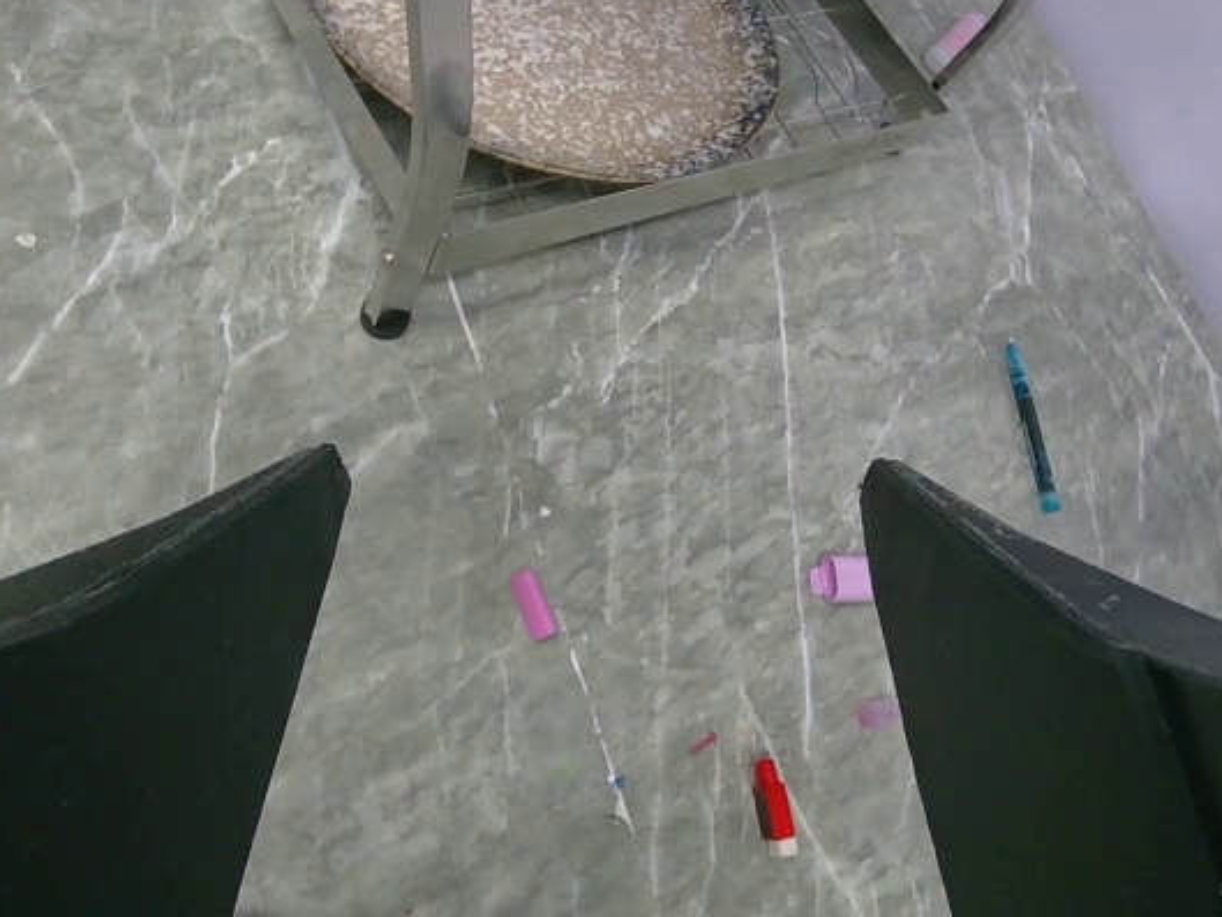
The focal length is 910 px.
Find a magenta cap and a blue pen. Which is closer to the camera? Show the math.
Magenta cap: pixel (530, 592), depth ≈ 40.9 cm
Blue pen: pixel (1012, 349), depth ≈ 60.9 cm
Depths: 40.9 < 60.9
Answer: magenta cap
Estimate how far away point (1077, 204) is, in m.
0.71
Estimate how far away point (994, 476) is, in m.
0.56
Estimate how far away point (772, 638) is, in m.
0.46
